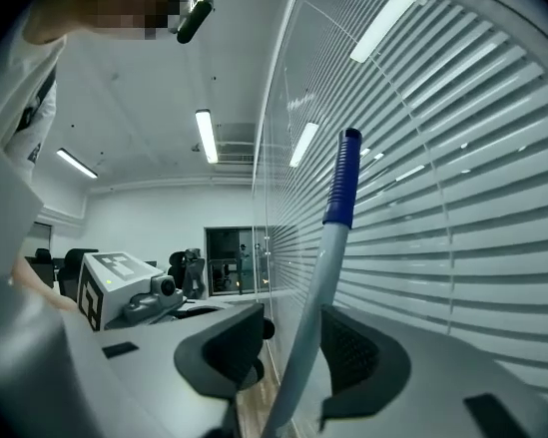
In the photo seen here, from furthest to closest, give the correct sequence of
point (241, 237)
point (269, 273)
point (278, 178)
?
point (241, 237) → point (269, 273) → point (278, 178)

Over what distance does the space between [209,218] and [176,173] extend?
1.501 m

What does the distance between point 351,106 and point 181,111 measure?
10.875 feet

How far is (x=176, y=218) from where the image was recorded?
3.544 meters

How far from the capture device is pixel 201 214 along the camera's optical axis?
146.64 inches

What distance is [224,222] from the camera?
150.76 inches

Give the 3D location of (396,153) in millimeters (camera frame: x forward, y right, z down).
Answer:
(145, 148, -85)

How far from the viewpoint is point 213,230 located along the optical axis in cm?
388.4

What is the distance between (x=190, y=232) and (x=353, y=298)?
4032 millimetres

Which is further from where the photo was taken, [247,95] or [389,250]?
[247,95]

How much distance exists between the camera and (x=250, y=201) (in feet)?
13.365

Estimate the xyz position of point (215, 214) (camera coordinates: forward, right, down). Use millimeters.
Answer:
(3811, -1520, -140)

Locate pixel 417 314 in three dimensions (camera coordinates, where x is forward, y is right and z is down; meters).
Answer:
(0.103, 0.156, 0.103)

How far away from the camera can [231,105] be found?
2462mm

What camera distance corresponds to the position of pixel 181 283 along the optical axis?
5.373ft

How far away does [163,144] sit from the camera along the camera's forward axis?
2.917 m

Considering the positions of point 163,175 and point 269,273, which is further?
point 163,175

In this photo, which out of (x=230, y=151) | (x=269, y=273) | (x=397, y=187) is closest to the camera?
(x=397, y=187)

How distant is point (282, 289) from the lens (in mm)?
739

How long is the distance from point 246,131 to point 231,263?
10.678ft

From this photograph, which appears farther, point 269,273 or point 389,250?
point 269,273

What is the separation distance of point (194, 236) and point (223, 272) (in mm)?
1185

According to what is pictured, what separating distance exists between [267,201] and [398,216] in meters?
1.034
